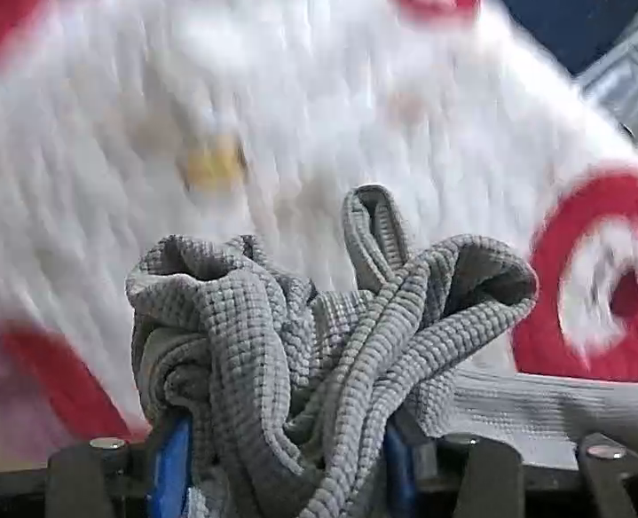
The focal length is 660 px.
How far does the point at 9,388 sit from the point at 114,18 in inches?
10.18

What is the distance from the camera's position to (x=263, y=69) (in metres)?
0.411

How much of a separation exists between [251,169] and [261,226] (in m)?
0.037

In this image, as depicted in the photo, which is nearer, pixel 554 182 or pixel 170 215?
pixel 170 215

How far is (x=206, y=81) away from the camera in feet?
1.317

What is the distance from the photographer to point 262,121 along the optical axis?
1.352ft

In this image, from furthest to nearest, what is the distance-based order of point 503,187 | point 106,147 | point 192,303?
1. point 503,187
2. point 106,147
3. point 192,303

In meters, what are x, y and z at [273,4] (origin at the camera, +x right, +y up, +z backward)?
(-0.029, 0.168, -0.414)

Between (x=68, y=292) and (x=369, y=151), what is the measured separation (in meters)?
0.218

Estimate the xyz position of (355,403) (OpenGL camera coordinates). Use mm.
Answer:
(7, -27, -122)

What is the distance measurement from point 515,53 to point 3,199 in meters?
0.377

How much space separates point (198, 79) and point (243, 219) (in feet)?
0.307

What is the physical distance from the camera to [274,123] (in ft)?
1.361

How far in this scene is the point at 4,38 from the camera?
36.6 cm

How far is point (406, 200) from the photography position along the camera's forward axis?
1.444 ft

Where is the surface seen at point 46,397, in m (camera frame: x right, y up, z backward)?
(-0.181, -0.094, -0.408)

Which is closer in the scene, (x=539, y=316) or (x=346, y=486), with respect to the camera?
(x=346, y=486)

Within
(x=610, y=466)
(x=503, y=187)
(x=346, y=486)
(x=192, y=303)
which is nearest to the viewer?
(x=610, y=466)

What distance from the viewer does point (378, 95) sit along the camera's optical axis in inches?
17.09

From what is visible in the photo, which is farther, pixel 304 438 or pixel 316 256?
pixel 316 256

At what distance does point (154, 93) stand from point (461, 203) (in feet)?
0.720

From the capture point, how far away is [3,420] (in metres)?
0.413

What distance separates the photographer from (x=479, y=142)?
0.456 metres
